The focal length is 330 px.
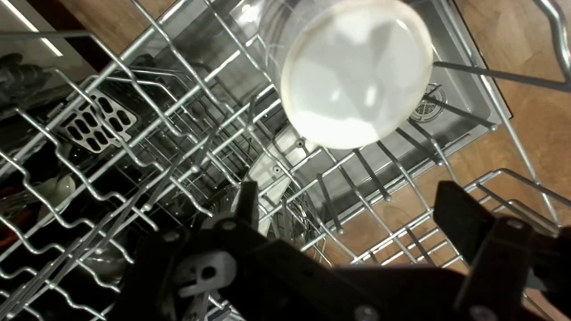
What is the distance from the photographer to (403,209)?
999 millimetres

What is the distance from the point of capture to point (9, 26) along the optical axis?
1.901 ft

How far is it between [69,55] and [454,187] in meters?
0.745

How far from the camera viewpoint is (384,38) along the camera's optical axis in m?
0.157

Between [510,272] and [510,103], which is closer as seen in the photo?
[510,272]

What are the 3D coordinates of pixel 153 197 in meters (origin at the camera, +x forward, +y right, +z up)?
(0.292, -0.120, -0.032)

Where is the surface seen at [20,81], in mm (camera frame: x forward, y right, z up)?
(211, -172, 51)

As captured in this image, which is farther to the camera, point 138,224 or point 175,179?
point 138,224

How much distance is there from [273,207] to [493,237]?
0.244 meters

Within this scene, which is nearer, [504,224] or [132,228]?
[504,224]

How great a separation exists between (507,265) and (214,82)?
638mm

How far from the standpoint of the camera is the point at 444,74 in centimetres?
65.1

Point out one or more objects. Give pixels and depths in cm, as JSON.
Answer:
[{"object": "round white ceramic mug", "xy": [357, 76], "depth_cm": 16.4}]

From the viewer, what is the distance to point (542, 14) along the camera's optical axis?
807 millimetres

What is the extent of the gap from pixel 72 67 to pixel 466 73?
76.8cm

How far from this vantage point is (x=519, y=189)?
1.005 m

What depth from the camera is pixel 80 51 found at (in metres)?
0.701

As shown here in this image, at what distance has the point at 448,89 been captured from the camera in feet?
2.177
